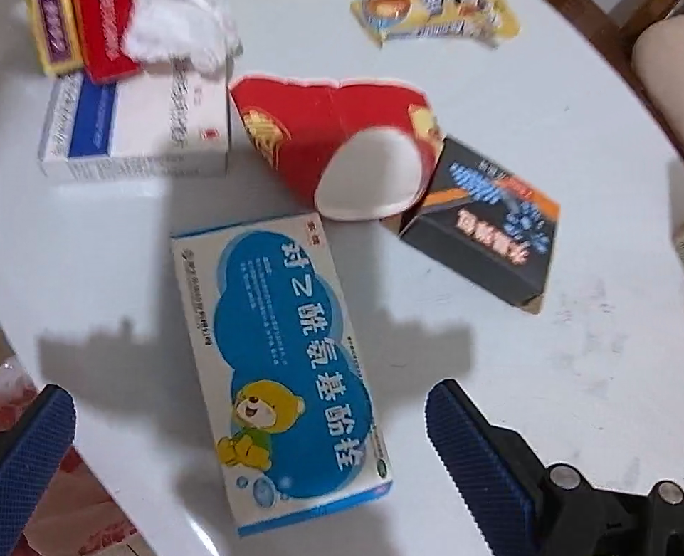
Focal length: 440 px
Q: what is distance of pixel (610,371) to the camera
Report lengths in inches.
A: 8.6 in or so.
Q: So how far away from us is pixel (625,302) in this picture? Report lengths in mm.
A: About 234 mm.
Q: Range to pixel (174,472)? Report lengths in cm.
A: Pixel (174,472) sits about 15.1 cm away.
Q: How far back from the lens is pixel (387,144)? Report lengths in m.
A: Roughly 0.156 m.
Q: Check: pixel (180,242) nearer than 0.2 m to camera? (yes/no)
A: yes
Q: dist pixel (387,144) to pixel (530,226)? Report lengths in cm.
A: Estimated: 8.3 cm.
